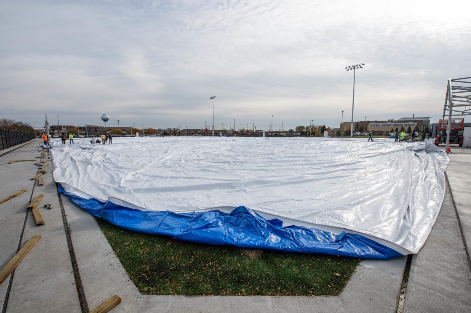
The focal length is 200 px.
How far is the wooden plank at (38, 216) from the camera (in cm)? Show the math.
Endpoints: (34, 206), (41, 225)
Physical span ≈ 38.9 cm
Span in pixels = √((41 - 34)² + (225 - 206)²) = 20 px
Depth = focal length × physical span / span in pixels = 200 × 38.9 / 20 = 389.0 cm
